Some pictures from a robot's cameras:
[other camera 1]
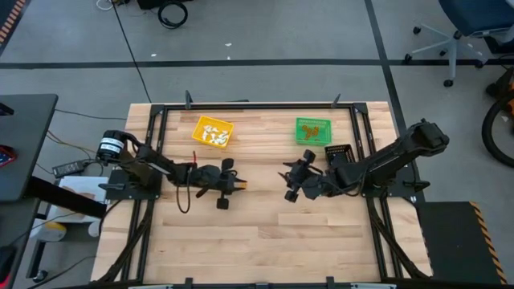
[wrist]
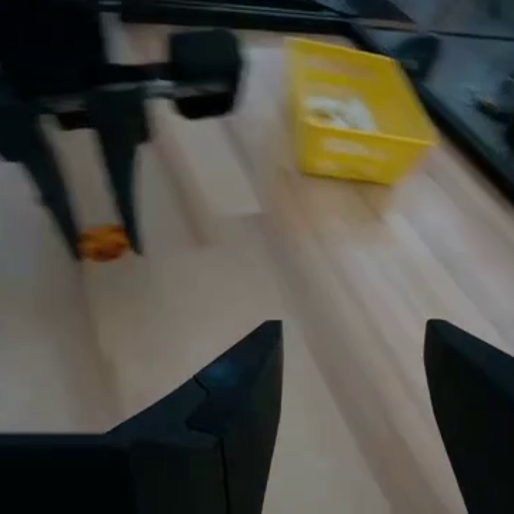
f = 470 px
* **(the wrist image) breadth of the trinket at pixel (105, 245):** 2.3 cm
